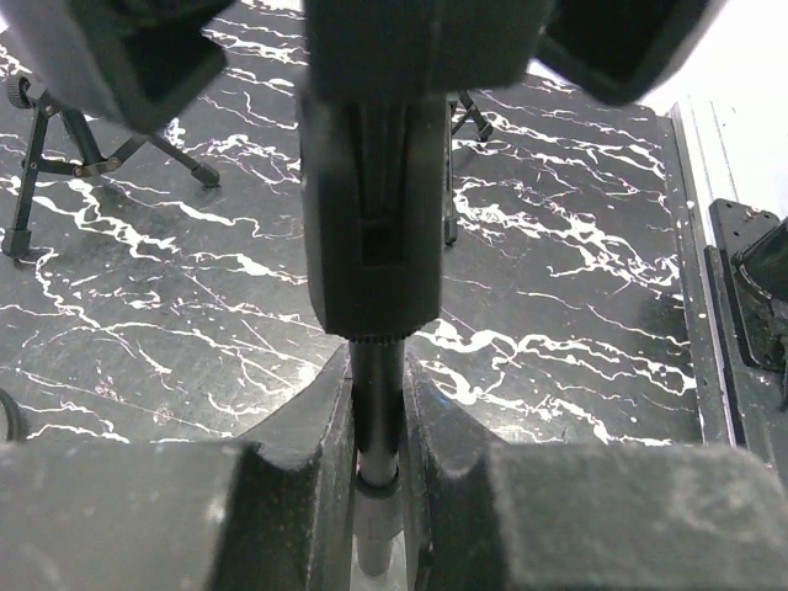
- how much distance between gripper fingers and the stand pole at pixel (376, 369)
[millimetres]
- 49 millimetres
